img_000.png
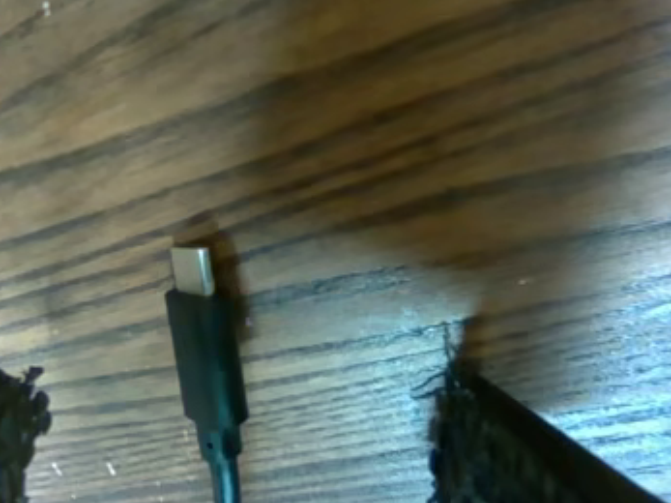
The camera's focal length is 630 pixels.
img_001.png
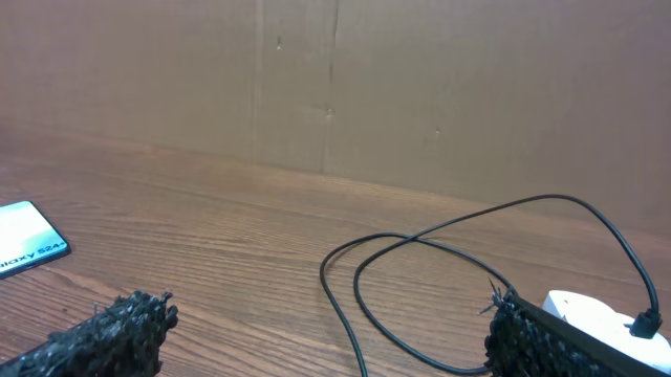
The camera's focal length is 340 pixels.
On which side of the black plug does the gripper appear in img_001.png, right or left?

Left.

